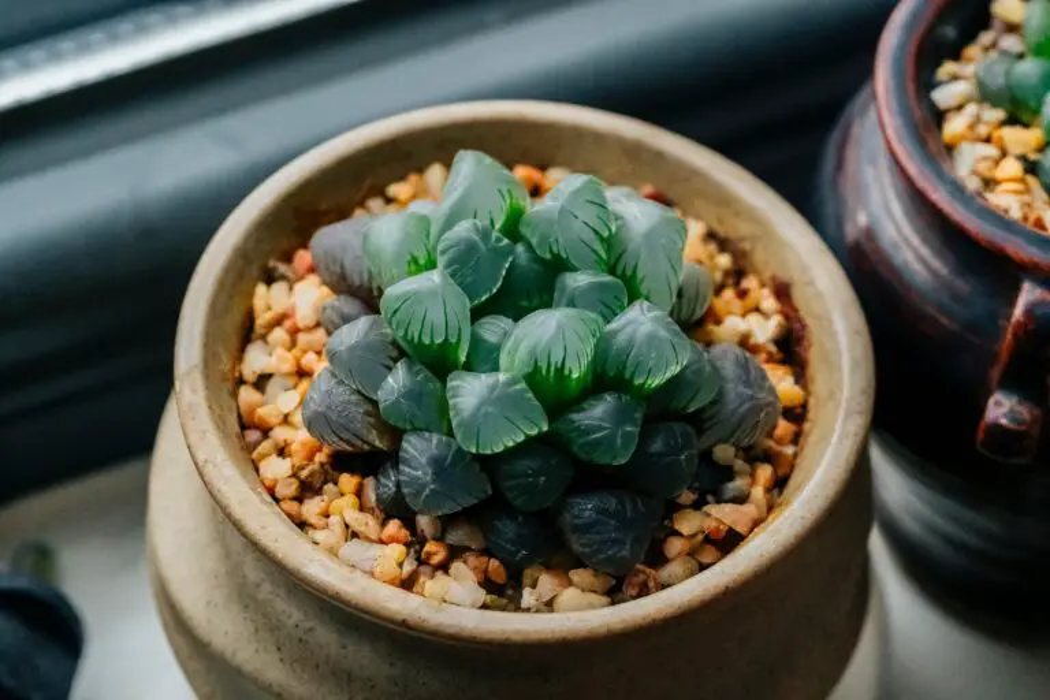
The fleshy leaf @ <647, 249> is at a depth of 264 mm.
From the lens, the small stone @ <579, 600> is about 254 mm away.
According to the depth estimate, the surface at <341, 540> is 264 mm from the camera.
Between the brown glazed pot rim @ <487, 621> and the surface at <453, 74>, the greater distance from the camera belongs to the surface at <453, 74>.
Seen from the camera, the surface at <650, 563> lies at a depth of 264 mm.
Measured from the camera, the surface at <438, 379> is 259 mm away.
